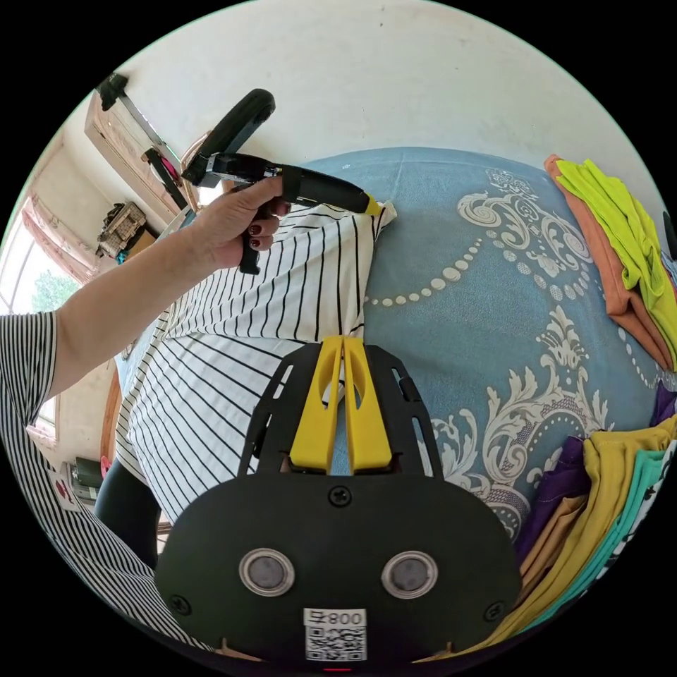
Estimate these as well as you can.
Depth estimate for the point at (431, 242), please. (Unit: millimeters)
263

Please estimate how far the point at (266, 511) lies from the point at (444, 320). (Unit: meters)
0.234

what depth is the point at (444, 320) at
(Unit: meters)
0.212

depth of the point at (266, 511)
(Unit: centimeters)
3.9

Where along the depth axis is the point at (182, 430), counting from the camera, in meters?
0.275

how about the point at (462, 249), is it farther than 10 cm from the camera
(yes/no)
Yes

